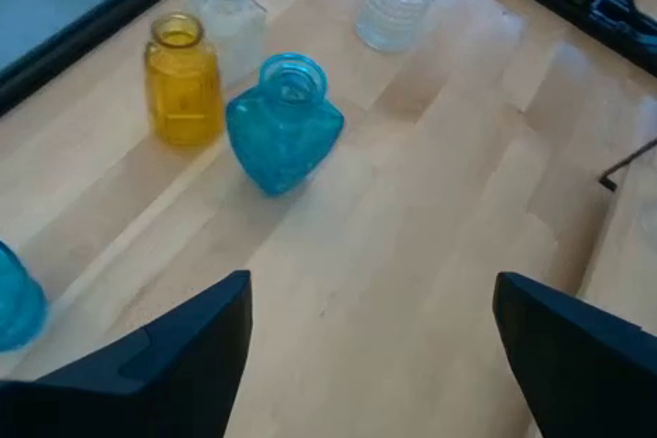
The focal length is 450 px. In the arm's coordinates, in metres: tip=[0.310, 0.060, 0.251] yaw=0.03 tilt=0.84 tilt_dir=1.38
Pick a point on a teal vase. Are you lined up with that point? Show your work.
Teal vase: pixel (285, 123)
Spot straight below the gripper: (263, 389)
Error right in the picture ≈ -0.006 m, ignoring height (the point only appears right of the landing spot because of the viewpoint)
Error up in the picture ≈ 0.165 m
Picture right, in the arm's axes = (cos(yaw), sin(yaw)) = (cos(0.03), sin(0.03)) = (1.000, 0.030)
Picture up, in the arm's axes = (-sin(yaw), cos(yaw)) = (-0.030, 1.000)
Move = error right × picture right + error up × picture up = -0.006 × (1.000, 0.030) + 0.165 × (-0.030, 1.000) = (-0.011, 0.165) m
New position = tip + move = (0.310, 0.060) + (-0.011, 0.165) = (0.299, 0.225) m
Distance to move = √((-0.011)² + 0.165²) = 0.165 m
Lined up (within 0.02 m)? 0.165 ≥ 0.02, so no
